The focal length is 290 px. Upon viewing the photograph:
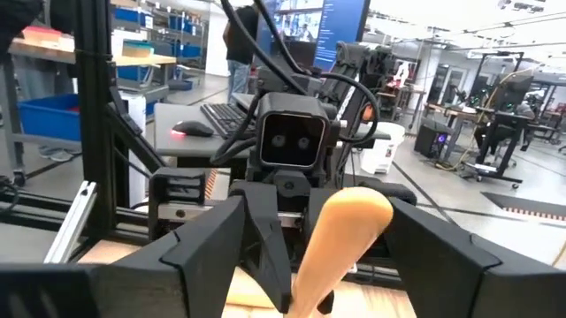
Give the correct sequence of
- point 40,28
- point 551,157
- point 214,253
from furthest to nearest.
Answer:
1. point 551,157
2. point 40,28
3. point 214,253

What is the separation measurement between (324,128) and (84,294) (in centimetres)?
17.9

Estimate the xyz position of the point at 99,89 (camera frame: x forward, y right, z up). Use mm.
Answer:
(402, -266, 101)

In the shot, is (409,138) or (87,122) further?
(409,138)

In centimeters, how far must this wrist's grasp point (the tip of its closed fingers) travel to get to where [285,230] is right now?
10.4

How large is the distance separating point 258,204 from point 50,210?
0.550 meters

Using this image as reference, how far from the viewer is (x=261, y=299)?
1.382 ft

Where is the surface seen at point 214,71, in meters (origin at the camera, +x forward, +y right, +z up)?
(5.261, -1.335, 1.653)

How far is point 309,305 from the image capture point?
0.385ft

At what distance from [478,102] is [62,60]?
504.1 cm

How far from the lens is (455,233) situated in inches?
2.91

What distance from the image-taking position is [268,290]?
0.470ft

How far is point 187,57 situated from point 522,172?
18.840 feet

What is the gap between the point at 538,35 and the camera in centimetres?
436.1

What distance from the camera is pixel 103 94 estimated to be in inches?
15.93

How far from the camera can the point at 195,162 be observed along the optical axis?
78.7cm

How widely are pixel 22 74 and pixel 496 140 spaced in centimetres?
511.2

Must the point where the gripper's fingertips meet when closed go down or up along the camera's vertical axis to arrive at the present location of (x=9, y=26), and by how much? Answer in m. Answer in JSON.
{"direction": "up", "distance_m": 0.245}

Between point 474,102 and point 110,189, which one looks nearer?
point 110,189

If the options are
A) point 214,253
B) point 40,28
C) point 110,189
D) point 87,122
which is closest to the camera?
point 214,253

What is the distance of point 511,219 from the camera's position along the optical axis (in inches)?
116.77

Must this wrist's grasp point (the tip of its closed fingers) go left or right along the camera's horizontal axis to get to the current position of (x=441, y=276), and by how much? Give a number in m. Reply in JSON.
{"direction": "right", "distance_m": 0.028}

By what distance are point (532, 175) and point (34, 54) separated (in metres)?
5.986

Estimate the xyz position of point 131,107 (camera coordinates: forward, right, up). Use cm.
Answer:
(119.0, -65.2, 22.4)

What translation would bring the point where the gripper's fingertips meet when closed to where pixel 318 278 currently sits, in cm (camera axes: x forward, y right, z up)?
(-0.6, 0.1, -2.4)

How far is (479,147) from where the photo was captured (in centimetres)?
412.6
